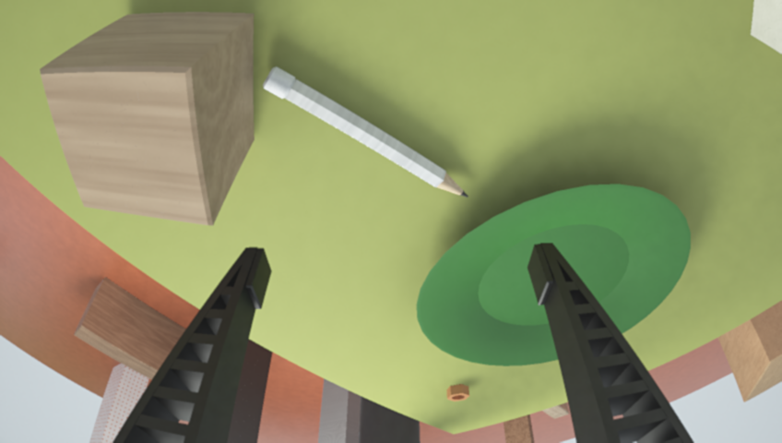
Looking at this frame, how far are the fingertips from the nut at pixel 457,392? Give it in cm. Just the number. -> 26.8
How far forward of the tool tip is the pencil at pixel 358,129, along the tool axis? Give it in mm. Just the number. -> 51
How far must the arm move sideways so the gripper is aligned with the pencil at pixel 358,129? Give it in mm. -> 16 left
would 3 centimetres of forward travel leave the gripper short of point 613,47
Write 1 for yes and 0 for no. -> 1
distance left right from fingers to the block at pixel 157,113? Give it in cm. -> 6.9 left
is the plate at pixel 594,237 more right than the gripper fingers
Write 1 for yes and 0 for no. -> 1
